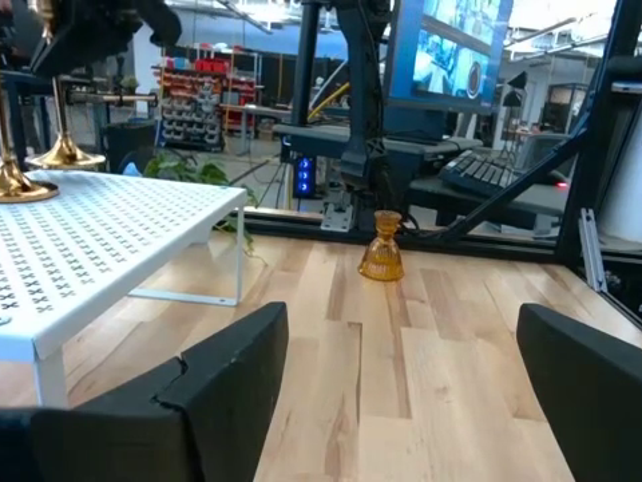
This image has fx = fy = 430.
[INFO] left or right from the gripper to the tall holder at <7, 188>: Left
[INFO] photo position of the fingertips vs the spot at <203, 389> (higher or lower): Higher
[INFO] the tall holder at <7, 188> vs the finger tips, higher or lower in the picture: Higher
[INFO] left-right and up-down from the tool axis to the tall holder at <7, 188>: 13.2 inches left, 1.1 inches down
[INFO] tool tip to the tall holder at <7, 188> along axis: 11.2 inches
